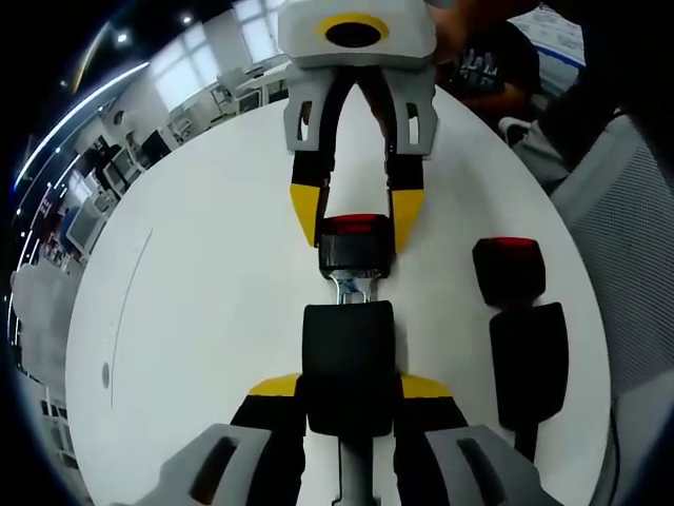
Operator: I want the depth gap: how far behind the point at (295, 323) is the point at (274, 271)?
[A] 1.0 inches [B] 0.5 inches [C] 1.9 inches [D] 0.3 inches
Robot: [A] 1.0 inches
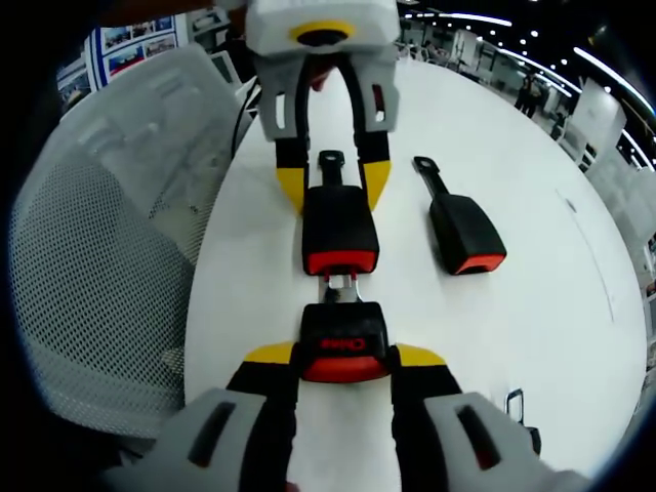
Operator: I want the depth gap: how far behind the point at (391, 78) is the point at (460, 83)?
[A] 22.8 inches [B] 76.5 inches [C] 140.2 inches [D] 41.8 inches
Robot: [A] 22.8 inches
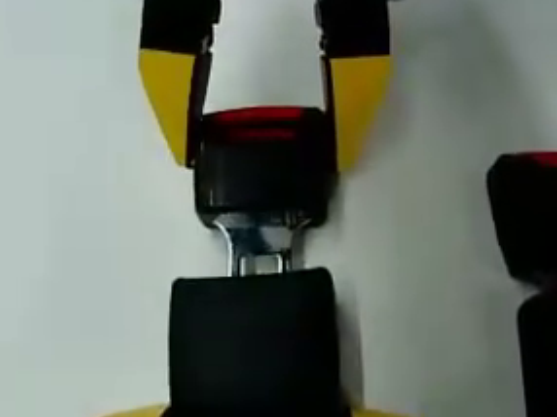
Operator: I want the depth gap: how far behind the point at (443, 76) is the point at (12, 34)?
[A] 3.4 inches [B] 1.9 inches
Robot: [A] 3.4 inches
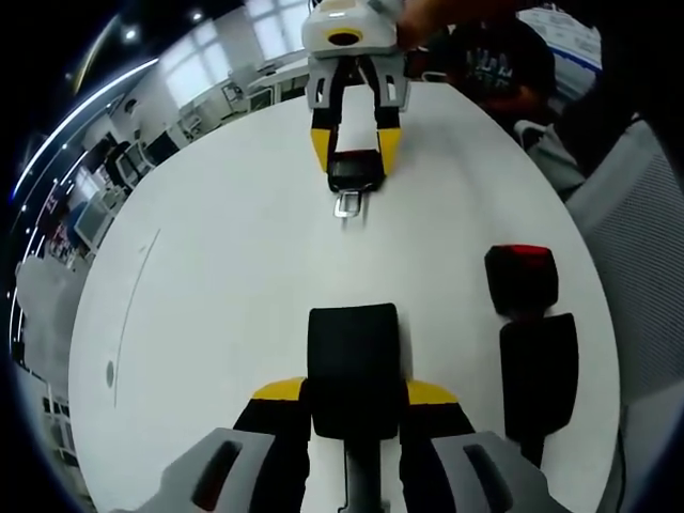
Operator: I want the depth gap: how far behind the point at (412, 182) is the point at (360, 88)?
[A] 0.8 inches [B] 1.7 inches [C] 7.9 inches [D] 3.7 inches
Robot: [C] 7.9 inches
